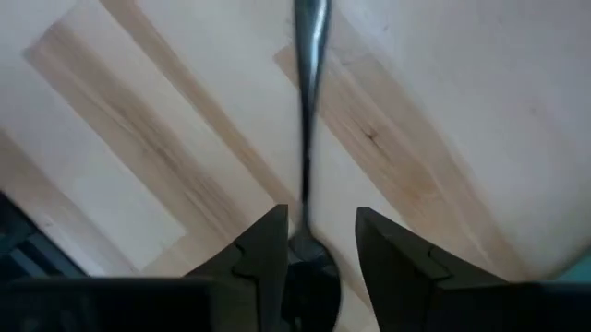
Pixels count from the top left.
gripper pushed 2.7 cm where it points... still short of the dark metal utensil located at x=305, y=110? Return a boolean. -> True
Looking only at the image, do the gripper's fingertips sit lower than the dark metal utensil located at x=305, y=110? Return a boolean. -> True
